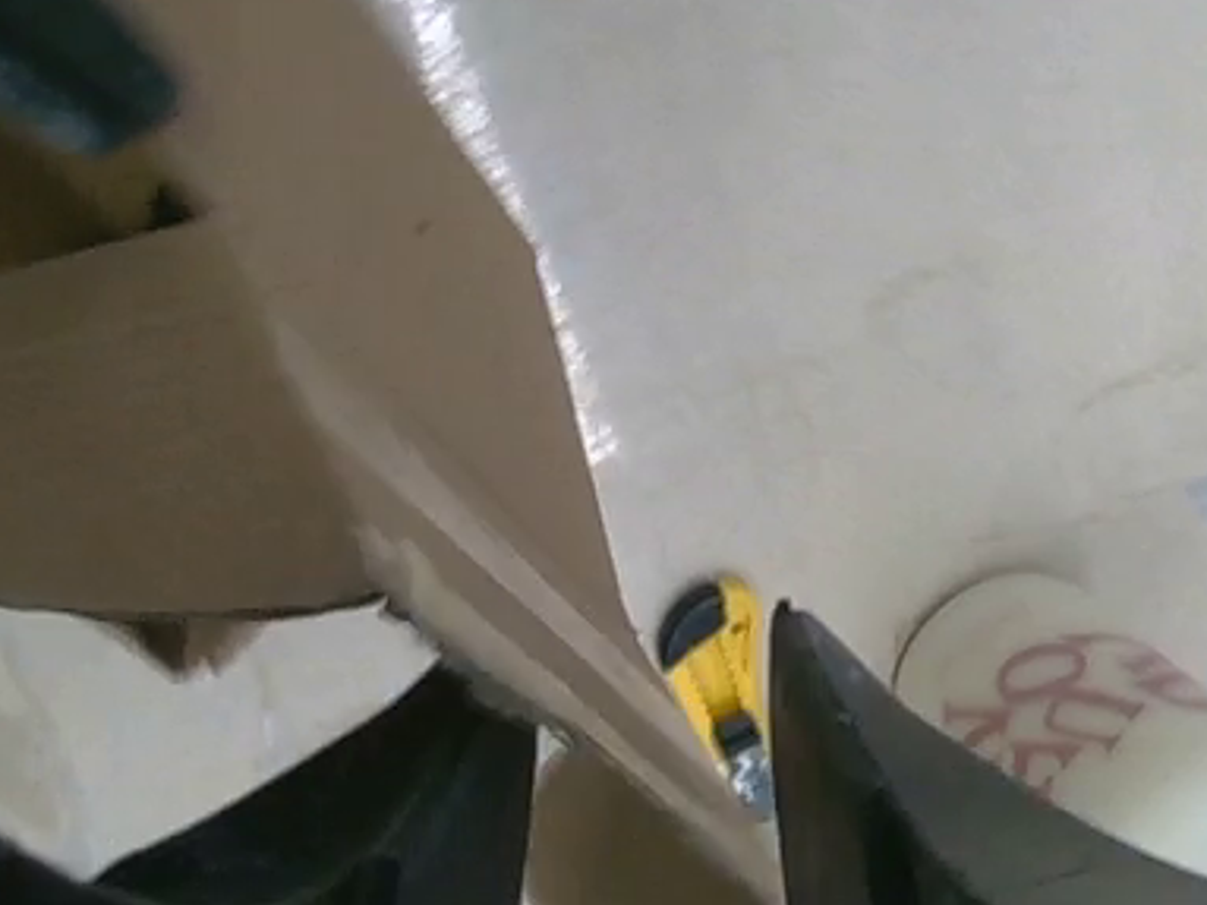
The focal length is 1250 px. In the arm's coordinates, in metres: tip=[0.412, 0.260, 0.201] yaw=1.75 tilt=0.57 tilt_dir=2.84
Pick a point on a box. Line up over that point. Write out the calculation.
Box: at (234, 379)
Spot straight below the gripper: (447, 291)
Gap right in the image ≈ -0.043 m
Gap up in the image ≈ 0.038 m (measured parallel to the ground, though from here the point appears below the landing spot)
Image right, in the arm's axes = (cos(yaw), sin(yaw)) = (cos(1.75), sin(1.75)) = (-0.178, 0.984)
Image up, in the arm's axes = (-sin(yaw), cos(yaw)) = (-0.984, -0.178)
Move = gap right × image right + gap up × image up = -0.043 × (-0.178, 0.984) + 0.038 × (-0.984, -0.178) = (-0.030, -0.049) m
Goal = tip + move = (0.412, 0.260) + (-0.030, -0.049) = (0.382, 0.211) m
Length of the move = √((-0.030)² + (-0.049)²) = 0.057 m
Lined up already (within 0.02 m)? 0.057 ≥ 0.02, so no
